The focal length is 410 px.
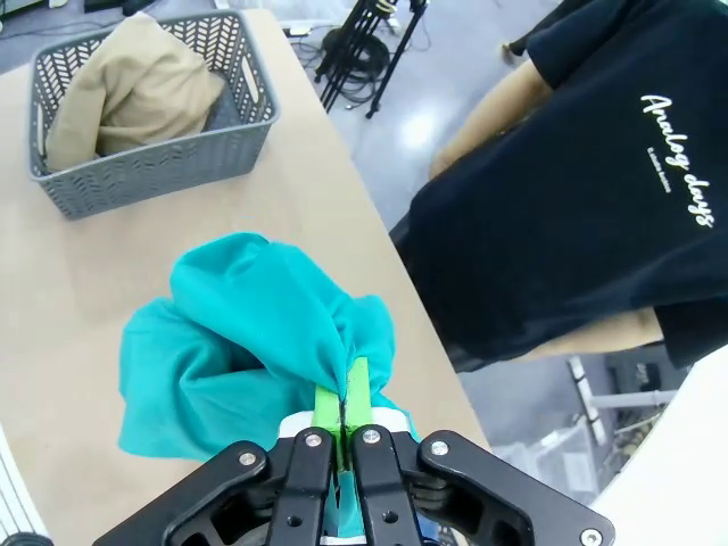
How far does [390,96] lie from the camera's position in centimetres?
189.4

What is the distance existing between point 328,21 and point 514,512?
208.8 centimetres

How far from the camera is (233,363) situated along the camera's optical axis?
16.8 centimetres

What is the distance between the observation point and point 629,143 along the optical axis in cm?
34.5

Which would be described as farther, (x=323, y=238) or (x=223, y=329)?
(x=323, y=238)

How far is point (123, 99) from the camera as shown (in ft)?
1.28

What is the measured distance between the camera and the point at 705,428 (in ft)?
2.76

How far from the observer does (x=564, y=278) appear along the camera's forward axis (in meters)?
0.47

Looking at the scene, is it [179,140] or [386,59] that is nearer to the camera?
[179,140]

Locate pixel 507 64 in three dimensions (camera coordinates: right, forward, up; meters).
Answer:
(0.977, 2.423, 1.490)

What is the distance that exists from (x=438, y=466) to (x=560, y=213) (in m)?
0.43

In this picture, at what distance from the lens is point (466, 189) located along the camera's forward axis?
0.57 m

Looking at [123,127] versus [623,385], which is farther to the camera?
[623,385]

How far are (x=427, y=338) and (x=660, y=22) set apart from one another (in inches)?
19.86

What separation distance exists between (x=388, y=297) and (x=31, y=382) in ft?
1.61

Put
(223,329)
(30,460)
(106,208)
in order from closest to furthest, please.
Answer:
1. (223,329)
2. (30,460)
3. (106,208)

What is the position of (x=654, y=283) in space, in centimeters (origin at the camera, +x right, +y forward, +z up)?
(32.6, 38.5, 0.0)

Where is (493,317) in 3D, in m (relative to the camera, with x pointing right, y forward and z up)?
(0.197, 0.611, -0.052)

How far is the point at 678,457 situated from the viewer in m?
0.76

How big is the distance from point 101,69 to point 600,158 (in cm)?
54.4

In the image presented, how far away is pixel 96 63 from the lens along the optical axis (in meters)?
0.33

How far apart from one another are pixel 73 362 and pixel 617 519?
97.1cm

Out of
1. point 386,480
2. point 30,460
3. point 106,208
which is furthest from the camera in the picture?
point 106,208
